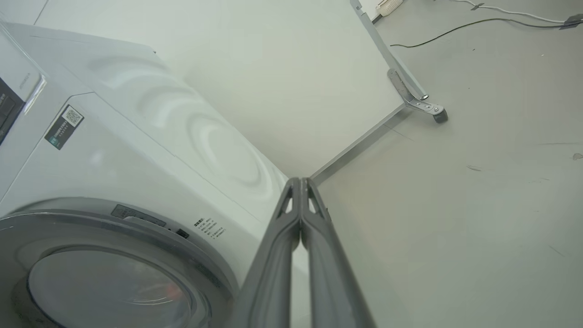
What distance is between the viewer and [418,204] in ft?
2.05

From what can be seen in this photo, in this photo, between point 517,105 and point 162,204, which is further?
point 517,105

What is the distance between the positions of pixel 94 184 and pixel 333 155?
0.81 m

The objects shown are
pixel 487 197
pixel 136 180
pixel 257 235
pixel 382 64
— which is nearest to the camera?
pixel 136 180

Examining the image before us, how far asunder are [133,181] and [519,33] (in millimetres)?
1291

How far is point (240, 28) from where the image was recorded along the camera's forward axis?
711 millimetres

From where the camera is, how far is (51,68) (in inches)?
10.42

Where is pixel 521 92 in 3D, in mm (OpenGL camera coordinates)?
(680, 214, -627)

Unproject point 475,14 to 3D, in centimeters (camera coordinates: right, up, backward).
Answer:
(96.1, 78.2, -110.9)

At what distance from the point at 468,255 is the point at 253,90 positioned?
2.526ft

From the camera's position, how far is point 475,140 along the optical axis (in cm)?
63.5

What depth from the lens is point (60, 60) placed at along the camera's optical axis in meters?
0.29

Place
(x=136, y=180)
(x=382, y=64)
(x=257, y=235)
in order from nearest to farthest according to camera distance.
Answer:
(x=136, y=180) → (x=257, y=235) → (x=382, y=64)

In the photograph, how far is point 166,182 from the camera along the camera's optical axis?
315 mm

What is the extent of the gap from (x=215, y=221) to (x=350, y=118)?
71.2 cm

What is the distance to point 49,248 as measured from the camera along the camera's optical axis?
1.103ft

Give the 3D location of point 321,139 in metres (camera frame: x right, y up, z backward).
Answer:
(0.126, 0.103, -0.924)

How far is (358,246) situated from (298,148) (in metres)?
0.44

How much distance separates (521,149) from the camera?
52.6 centimetres

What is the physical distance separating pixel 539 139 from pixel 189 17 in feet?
3.29

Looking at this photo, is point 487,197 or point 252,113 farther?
point 252,113

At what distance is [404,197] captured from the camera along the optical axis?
67.6 cm
